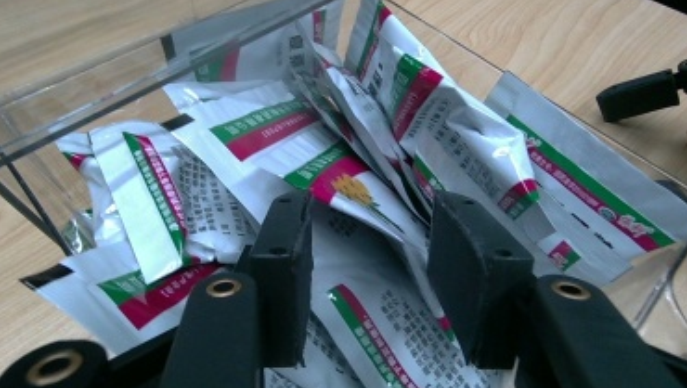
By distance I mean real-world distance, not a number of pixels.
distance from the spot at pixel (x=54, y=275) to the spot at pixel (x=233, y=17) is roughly 0.104 meters
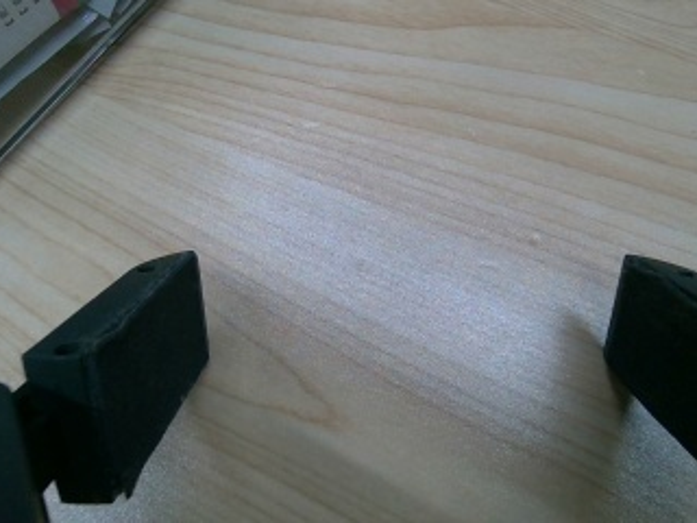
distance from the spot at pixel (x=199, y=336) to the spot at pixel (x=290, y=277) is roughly 0.027 meters
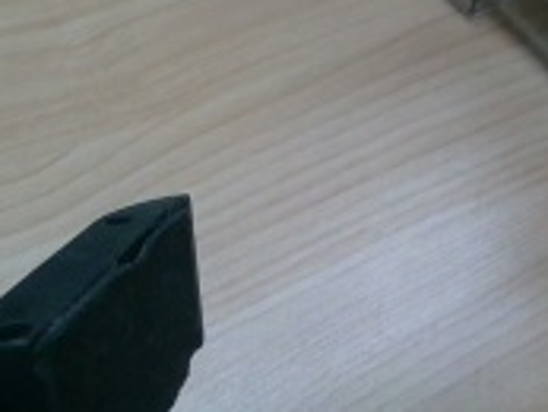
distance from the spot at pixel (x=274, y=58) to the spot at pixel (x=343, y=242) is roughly 0.079 meters
